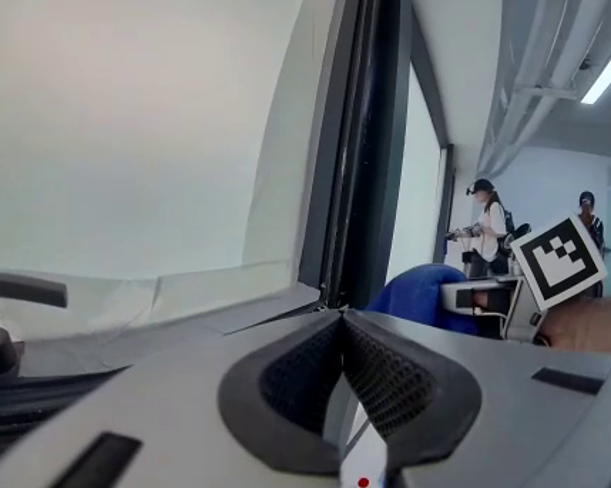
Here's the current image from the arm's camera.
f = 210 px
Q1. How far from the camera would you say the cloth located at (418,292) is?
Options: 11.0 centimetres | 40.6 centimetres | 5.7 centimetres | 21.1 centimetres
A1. 21.1 centimetres

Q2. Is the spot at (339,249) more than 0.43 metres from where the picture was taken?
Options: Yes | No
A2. No

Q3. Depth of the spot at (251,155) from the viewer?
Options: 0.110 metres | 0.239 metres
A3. 0.239 metres

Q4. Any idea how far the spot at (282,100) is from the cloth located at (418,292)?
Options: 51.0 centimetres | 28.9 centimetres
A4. 28.9 centimetres

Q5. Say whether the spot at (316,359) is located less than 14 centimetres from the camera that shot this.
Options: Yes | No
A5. Yes

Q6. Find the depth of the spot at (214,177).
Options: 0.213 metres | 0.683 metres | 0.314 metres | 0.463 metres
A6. 0.213 metres

